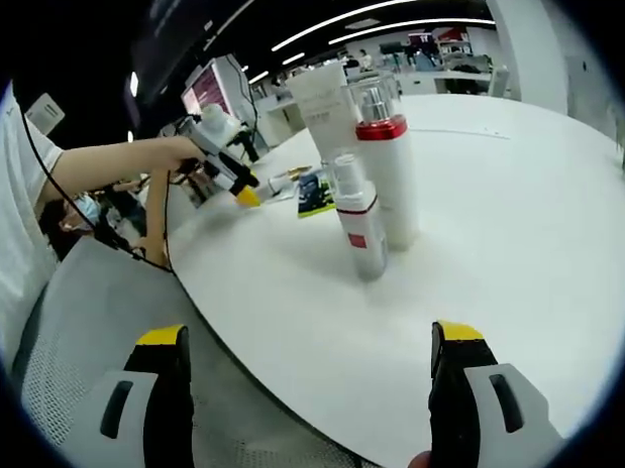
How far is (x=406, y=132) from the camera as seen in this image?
148mm

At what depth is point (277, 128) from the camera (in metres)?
3.36

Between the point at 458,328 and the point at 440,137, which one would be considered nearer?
the point at 458,328

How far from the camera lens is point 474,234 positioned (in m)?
0.19

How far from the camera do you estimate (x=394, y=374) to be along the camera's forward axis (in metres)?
0.13

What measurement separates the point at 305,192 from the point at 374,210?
0.24 metres

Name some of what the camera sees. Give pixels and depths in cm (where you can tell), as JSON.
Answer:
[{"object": "pale tall container", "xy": [328, 112], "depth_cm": 17.1}, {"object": "red collar", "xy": [382, 129], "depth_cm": 14.1}, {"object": "red band", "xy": [370, 207]}]

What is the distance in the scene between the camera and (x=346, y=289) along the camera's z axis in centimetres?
20.5

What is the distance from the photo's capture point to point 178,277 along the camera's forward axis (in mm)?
343

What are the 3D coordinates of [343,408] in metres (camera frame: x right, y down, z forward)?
(0.024, 0.132, 0.120)

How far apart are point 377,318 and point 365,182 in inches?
4.51

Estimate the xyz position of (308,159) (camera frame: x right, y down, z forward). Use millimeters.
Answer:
(-10, -187, 516)

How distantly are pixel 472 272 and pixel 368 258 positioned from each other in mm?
106

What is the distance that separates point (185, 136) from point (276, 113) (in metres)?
3.51

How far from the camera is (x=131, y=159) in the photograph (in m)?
0.24

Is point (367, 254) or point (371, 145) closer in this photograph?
point (371, 145)

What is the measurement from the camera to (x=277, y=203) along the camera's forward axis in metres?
0.40

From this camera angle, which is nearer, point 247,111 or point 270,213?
point 270,213
